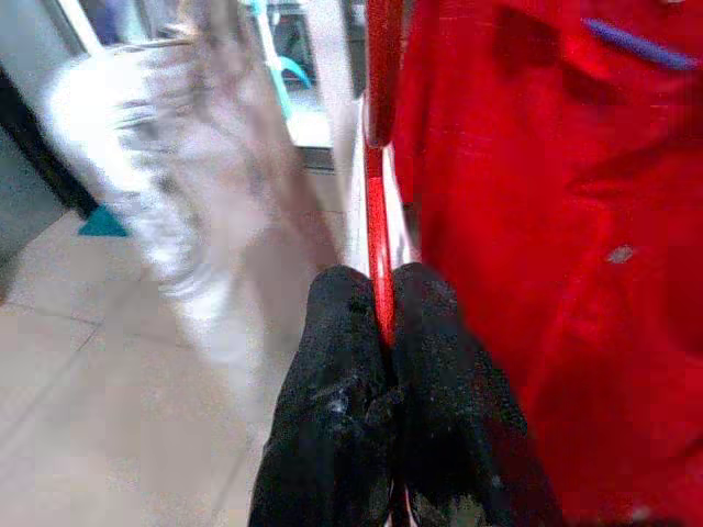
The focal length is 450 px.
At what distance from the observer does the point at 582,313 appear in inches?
13.12

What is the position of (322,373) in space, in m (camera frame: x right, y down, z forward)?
(-0.005, 0.017, 0.063)

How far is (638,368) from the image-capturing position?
327mm

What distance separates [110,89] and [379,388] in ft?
0.633

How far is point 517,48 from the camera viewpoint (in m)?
0.279

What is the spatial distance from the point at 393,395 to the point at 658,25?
24.4 centimetres

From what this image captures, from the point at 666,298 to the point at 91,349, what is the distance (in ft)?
3.789

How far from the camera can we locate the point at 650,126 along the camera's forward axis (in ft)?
0.805

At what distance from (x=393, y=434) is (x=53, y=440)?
110.2 centimetres

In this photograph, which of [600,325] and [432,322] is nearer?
[432,322]

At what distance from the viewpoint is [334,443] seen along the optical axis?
5.5 cm

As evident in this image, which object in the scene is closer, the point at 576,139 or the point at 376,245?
the point at 376,245

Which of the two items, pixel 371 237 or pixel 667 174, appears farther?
pixel 667 174

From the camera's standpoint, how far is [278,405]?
0.211ft

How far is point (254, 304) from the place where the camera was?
274 millimetres

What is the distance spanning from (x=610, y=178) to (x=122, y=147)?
0.898 feet

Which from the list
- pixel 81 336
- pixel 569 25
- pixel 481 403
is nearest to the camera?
pixel 481 403

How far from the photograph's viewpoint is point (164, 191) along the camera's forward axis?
0.695 feet

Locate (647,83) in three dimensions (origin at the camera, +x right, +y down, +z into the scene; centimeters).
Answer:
(15.1, -9.0, 23.4)

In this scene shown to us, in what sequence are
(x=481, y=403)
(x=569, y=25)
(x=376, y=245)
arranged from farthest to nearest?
(x=569, y=25)
(x=376, y=245)
(x=481, y=403)

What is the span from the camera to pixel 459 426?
0.055 meters

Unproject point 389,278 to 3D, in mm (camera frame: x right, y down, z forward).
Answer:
(6, 4, 85)

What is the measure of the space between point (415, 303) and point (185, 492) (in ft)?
3.013
